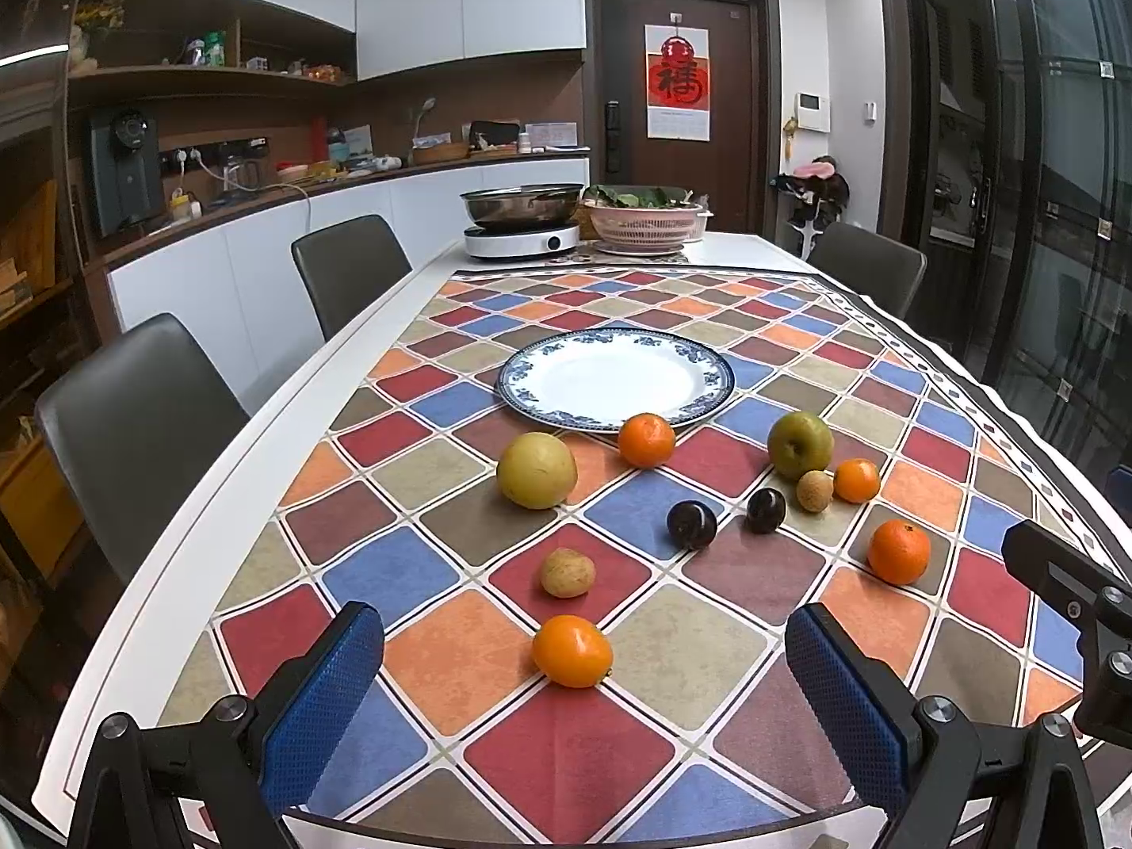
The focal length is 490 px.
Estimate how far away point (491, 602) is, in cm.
25.3
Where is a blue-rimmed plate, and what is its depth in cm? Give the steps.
Position in the image: (609, 374)
Edge pixels: (498, 379), (734, 379)
Span in pixels = 734 - 498 = 236 px
Actual span ≈ 21.8 cm
Depth = focal length * actual span / span in pixels = 490 * 21.8 / 236 = 45.3 cm
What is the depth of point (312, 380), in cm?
50.5
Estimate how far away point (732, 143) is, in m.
2.076
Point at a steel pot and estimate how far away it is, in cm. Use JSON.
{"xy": [508, 210], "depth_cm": 86.7}
